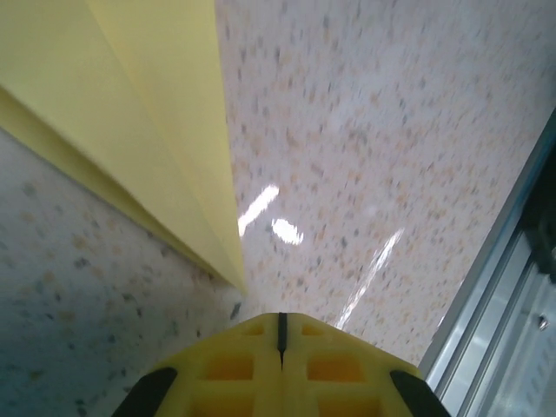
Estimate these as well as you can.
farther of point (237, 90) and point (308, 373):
Point (237, 90).
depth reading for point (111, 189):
8.3 cm.
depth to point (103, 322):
8.5 cm.
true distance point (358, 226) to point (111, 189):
8.9 cm.
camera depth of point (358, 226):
13.3 cm.
